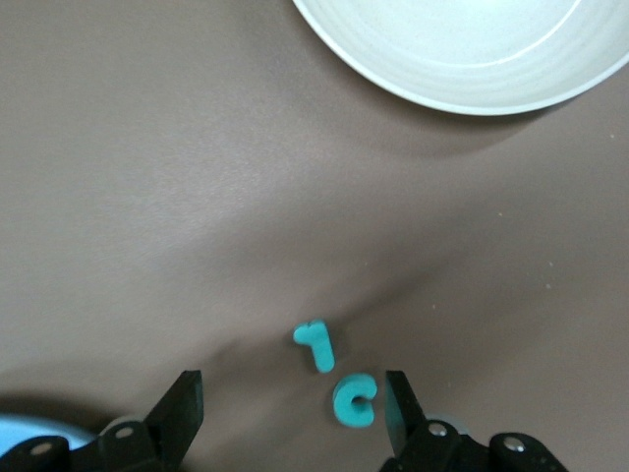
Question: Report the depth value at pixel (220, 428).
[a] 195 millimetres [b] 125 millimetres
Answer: a

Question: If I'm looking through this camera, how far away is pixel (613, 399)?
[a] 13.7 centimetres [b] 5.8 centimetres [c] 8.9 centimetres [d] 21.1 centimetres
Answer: d

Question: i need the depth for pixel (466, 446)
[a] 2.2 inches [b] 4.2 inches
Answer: b

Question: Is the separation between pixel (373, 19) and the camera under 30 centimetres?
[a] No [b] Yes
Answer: b

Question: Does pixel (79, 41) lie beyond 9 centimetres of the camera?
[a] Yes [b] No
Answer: a

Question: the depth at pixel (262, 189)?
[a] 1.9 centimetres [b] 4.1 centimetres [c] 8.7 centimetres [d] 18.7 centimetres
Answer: d

